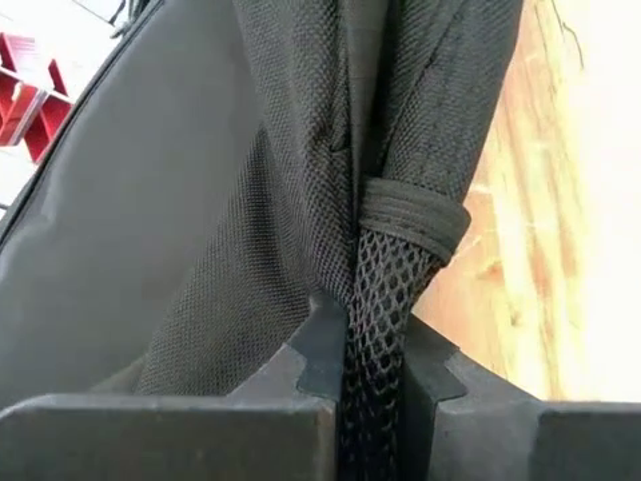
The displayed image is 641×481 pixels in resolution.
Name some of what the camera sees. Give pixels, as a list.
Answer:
- black mesh strap (378,333)

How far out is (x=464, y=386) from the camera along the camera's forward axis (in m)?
0.062

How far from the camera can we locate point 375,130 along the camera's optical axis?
9.3cm

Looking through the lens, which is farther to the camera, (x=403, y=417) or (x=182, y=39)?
(x=182, y=39)

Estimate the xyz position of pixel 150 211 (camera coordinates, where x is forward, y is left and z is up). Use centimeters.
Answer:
(19.8, 7.9, 1.3)

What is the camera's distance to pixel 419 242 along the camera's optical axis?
0.082 m

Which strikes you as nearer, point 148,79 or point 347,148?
point 347,148

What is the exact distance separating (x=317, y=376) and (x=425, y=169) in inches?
1.81

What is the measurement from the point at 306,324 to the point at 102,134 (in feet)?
0.562

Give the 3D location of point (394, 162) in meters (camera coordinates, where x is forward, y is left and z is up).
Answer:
(0.089, -0.015, 0.016)

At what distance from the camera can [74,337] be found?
0.684ft

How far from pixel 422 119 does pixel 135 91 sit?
0.535 ft

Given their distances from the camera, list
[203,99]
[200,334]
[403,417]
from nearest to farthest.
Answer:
[403,417] → [200,334] → [203,99]

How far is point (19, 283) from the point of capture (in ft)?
0.705

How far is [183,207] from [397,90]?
128 millimetres

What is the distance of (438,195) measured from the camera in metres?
0.084

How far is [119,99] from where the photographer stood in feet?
0.668

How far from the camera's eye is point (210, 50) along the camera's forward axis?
0.633ft
